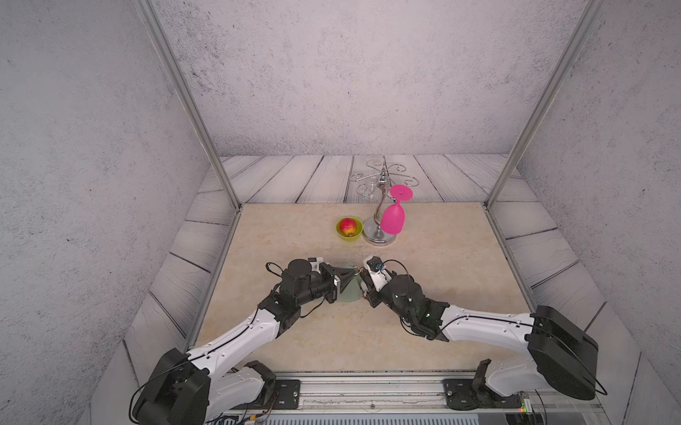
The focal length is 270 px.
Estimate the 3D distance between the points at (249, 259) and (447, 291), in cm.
75.9
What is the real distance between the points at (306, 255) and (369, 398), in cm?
52.7
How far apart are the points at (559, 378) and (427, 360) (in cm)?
42.3
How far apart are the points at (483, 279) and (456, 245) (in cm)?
17.0
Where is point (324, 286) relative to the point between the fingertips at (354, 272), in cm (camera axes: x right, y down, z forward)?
-8.2, 2.1, -8.1
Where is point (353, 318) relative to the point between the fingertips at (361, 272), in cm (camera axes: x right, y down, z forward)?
-2.4, 17.0, 8.6
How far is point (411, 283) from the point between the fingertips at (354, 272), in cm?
20.8
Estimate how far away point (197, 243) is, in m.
0.967
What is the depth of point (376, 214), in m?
1.035
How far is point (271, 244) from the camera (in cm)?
109.9
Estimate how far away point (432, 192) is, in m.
1.231
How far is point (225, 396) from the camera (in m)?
0.519
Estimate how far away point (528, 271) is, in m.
1.020
